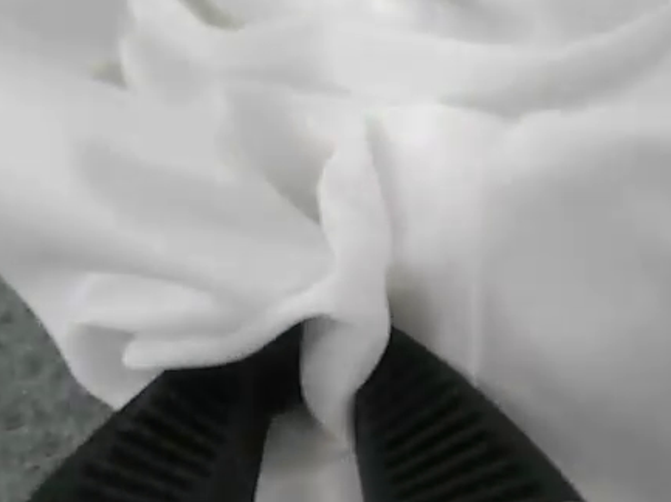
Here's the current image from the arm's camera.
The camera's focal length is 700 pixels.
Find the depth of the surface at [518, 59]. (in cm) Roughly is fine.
Roughly 12 centimeters

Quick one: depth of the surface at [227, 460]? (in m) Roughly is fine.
Roughly 0.11 meters

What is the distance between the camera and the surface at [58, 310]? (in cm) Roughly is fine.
Roughly 13 centimeters

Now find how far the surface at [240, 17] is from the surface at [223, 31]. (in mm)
Roughly 4 millimeters

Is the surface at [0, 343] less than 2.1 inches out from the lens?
No

